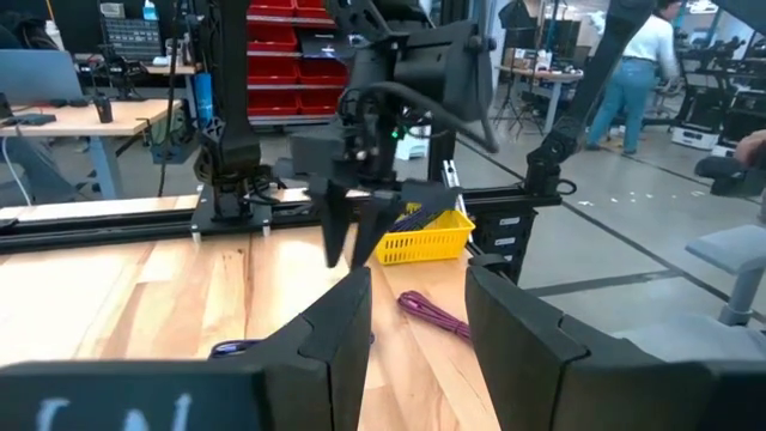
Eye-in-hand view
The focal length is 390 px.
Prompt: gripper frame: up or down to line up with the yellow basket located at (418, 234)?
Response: down

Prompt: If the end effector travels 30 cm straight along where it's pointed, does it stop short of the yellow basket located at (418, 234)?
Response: yep

